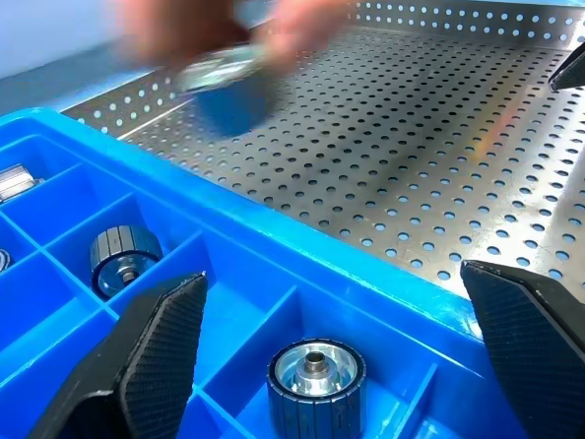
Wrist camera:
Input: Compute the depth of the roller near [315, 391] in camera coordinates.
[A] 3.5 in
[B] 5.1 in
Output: [B] 5.1 in
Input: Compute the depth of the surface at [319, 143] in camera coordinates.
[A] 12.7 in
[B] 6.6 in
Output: [A] 12.7 in
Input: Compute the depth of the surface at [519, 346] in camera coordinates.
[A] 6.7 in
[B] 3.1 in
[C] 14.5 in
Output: [B] 3.1 in
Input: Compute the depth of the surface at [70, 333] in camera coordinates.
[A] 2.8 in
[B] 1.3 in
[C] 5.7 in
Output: [C] 5.7 in
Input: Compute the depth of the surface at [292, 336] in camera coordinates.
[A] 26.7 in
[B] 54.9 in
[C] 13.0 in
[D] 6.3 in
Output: [D] 6.3 in
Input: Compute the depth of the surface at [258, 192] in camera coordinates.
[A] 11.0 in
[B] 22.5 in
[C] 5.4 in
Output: [A] 11.0 in
